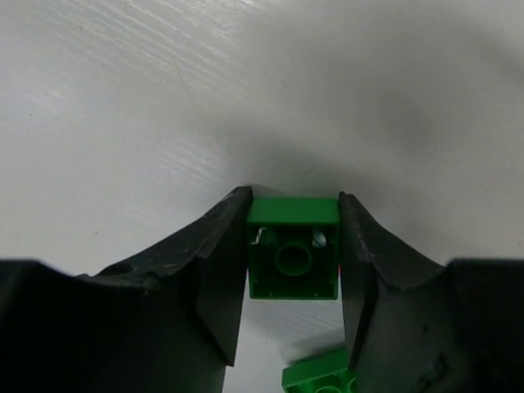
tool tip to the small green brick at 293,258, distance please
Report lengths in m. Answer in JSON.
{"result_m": 0.025}
